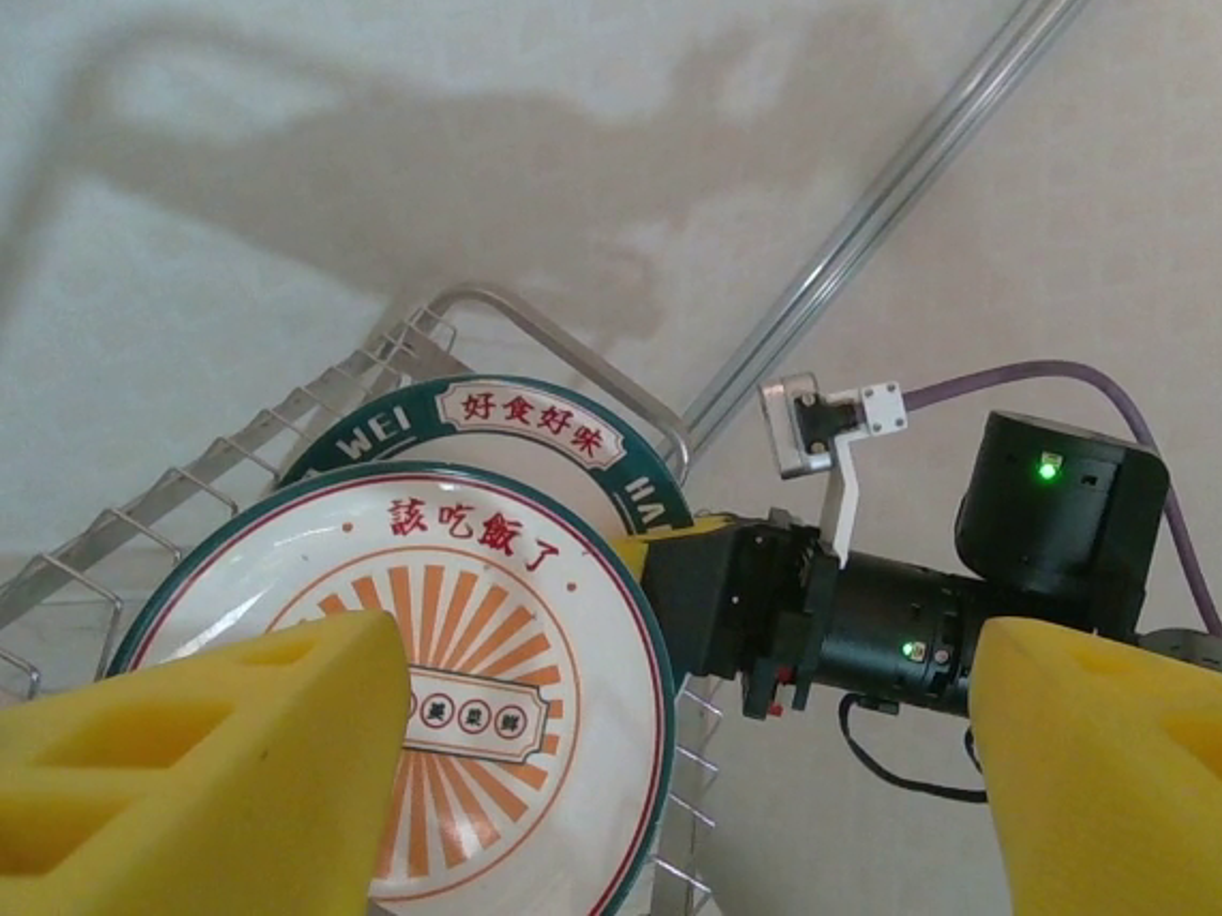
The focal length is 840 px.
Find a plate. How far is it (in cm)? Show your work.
Pixel: (540, 735)
Endpoints: (247, 510), (645, 854)
Size in the image = √((645 - 247)² + (854 - 510)²) = 526 px
Physical size ≈ 17.6 cm
Depth = focal length · physical size / size in the image = 840 · 17.6 / 526 = 28.1 cm
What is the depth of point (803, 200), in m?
0.779
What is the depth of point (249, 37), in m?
0.417
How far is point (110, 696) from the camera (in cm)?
7.1
